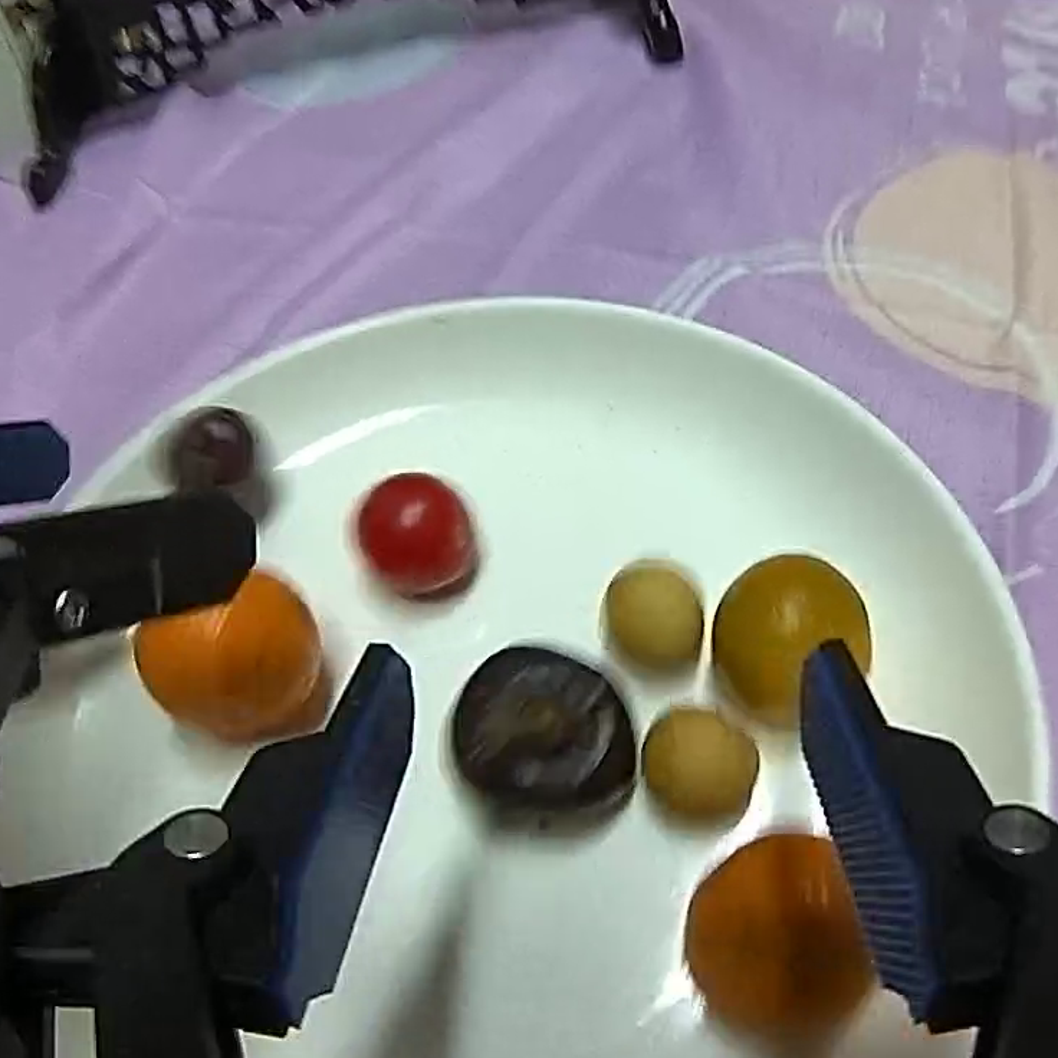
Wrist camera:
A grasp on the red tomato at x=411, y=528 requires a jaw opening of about 2.8 cm.
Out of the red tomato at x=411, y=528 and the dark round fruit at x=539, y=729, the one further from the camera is the red tomato.
